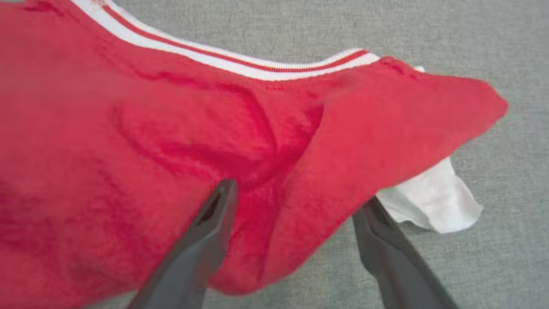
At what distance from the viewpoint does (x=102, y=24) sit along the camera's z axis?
13.3 cm

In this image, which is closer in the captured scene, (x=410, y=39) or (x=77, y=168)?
(x=77, y=168)

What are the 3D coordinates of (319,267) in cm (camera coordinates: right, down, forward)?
(1.9, 4.7, 11.7)

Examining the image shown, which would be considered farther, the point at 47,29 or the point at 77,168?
the point at 47,29

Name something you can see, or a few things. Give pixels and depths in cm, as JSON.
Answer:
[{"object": "garment", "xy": [86, 128], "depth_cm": 11.2}]

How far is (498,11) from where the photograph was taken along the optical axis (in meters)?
0.170

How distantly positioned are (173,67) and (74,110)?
43 mm

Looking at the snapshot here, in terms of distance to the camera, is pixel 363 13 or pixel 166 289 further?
pixel 363 13

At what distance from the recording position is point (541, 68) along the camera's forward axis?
16.1 cm

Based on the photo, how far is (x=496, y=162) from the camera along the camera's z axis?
138mm

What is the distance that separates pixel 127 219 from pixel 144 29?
3.62 inches

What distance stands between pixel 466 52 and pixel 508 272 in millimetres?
116

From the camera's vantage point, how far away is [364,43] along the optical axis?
0.149m

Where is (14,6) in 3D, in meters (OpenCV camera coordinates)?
(-0.120, -0.068, 0.129)

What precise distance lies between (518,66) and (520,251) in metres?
0.105

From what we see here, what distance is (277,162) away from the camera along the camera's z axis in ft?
0.382

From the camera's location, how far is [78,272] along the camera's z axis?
0.101 m

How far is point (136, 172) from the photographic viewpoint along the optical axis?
0.110 m
